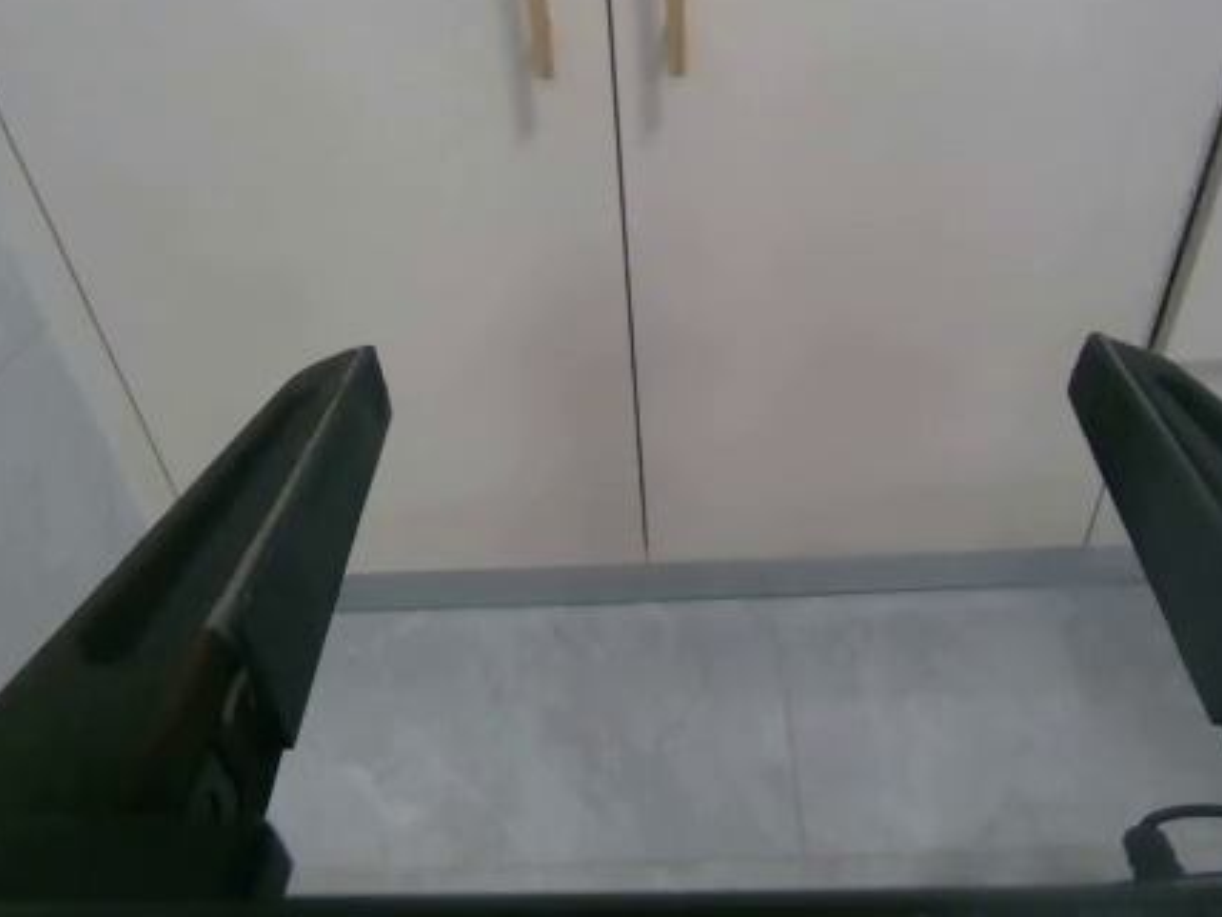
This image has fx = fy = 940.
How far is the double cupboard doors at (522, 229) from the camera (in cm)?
64.1
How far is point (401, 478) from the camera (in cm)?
76.8
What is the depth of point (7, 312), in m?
0.615
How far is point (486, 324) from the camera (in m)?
0.677
